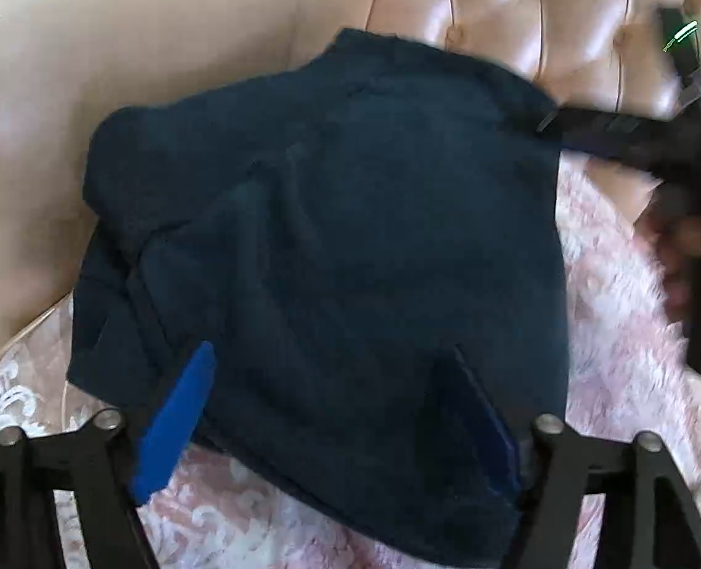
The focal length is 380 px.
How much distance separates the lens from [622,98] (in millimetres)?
394

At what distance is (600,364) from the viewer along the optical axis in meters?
0.214

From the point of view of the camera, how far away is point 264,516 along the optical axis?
0.140 m

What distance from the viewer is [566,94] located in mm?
434

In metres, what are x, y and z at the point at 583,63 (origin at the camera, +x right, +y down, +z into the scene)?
(0.334, -0.299, 0.393)

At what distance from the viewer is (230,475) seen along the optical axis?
0.149m

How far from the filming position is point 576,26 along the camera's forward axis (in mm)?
362

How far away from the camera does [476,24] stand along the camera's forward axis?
0.422m

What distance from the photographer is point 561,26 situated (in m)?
0.372

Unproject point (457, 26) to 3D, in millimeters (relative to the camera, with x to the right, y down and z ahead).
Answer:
(156, -358, 432)

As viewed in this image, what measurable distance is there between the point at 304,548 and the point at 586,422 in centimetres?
17.3

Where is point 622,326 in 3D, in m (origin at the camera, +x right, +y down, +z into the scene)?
(0.211, 0.037, 0.240)

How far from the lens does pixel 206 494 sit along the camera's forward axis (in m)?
0.140
